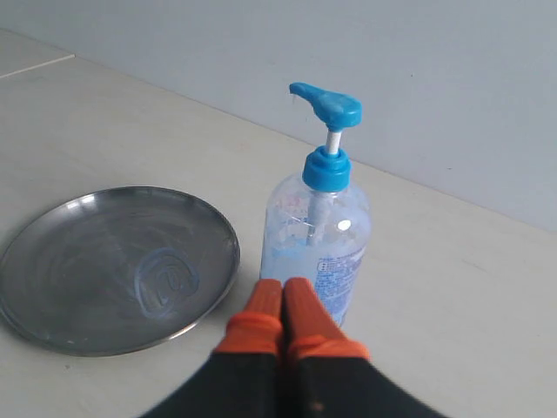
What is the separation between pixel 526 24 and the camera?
0.506 m

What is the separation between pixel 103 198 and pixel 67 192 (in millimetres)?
60

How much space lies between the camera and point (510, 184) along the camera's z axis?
611 mm

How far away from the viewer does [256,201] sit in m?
0.608

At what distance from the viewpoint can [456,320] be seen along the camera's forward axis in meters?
0.476

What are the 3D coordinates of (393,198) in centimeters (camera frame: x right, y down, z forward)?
(17.5, 0.9, 64.6)

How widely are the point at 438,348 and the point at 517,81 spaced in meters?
0.341

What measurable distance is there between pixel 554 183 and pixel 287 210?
440 mm

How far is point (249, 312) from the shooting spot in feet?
0.316

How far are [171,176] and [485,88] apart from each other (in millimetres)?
446

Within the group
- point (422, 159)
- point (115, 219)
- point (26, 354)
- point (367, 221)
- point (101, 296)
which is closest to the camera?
point (367, 221)

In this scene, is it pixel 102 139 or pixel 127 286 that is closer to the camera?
pixel 127 286

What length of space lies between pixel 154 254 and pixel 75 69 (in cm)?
57.0

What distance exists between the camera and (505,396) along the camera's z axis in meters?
0.410

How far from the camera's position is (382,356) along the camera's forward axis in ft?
1.411

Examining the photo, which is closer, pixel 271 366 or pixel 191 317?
pixel 271 366

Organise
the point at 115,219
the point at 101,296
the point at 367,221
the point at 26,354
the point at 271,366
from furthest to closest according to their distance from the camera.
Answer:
the point at 115,219
the point at 101,296
the point at 26,354
the point at 367,221
the point at 271,366

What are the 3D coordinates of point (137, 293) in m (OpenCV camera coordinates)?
(-0.148, 0.106, 0.455)

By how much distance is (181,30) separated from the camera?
77.1cm

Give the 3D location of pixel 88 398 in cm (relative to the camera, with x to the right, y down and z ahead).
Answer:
(-16.1, 17.5, 36.8)

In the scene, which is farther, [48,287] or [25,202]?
[25,202]

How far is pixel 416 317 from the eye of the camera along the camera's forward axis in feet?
1.552

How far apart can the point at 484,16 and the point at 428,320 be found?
0.367 metres
